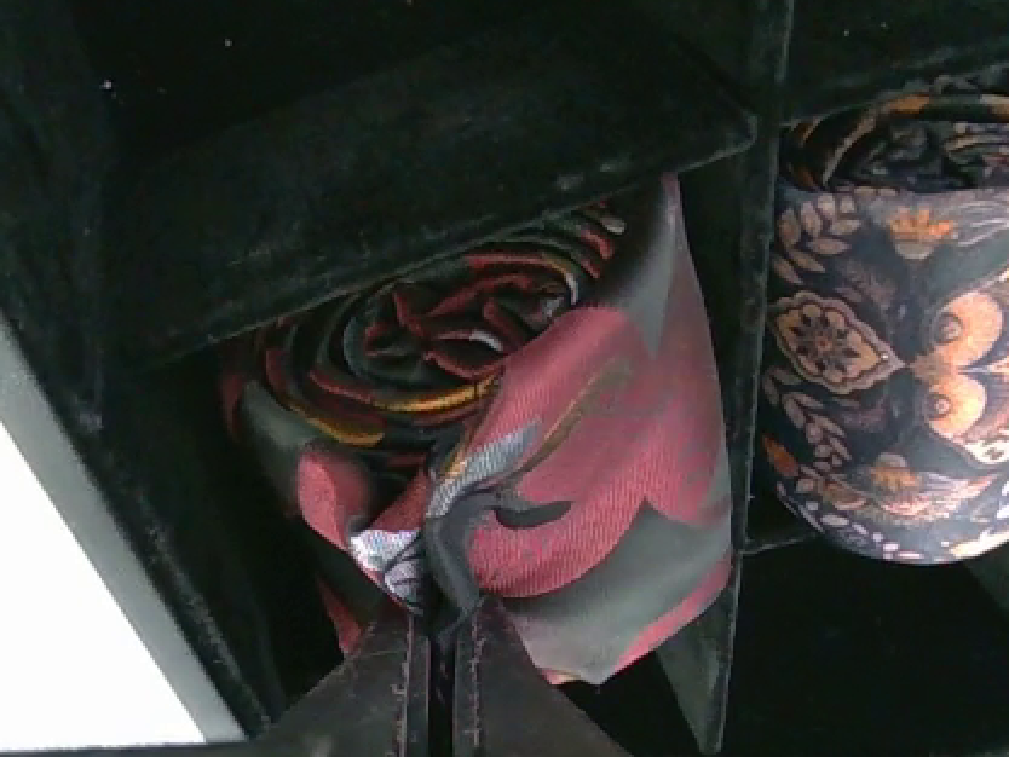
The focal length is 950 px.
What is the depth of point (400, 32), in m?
0.141
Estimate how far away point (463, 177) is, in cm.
11.5
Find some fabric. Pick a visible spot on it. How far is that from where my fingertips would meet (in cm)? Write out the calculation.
Where the fingertips would meet: pixel (450, 604), depth ≈ 14.9 cm
Fabric: pixel (494, 424), depth ≈ 11.4 cm
Ahead = object depth − fingertip depth = 11.4 − 14.9 = -3.5 cm
Right of the fingertips ≈ 0.6 cm
Down from the fingertips ≈ -2.6 cm
Total distance = √(ahead² + right² + down²) = √((-3.5)² + 0.6² + (-2.6)²) = 4.4 cm
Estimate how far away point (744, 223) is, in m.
0.120
